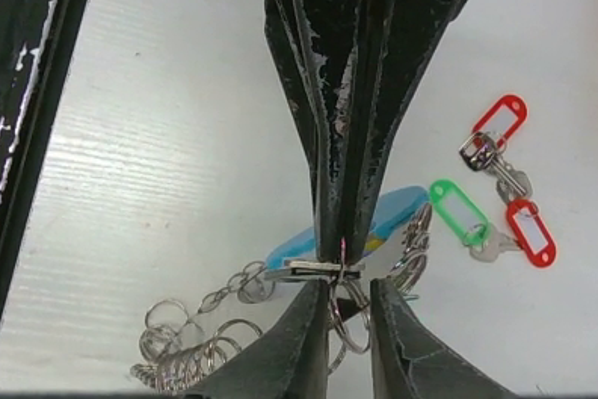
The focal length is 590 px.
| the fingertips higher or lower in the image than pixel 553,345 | higher |
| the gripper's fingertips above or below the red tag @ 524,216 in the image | below |
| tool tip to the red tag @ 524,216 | 0.258 meters |
